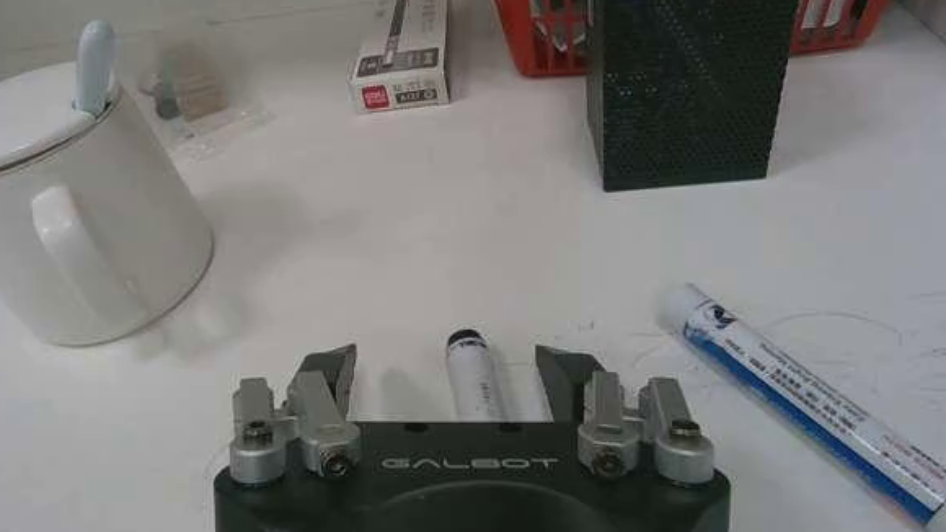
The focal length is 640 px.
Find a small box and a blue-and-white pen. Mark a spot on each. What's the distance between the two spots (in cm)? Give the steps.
Small box: at (403, 69), depth: about 37.9 cm
Blue-and-white pen: at (808, 399), depth: about 18.7 cm
Offset in the image plane: about 18.8 cm
Depth offset = 37.9 - 18.7 = 19.2 cm
Total distance = sqrt(offset in the image plane^2 + depth offset^2) = sqrt(18.8^2 + 19.2^2) = 26.9 cm
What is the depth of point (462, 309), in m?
0.258
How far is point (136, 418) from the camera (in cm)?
24.5
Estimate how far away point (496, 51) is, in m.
0.424
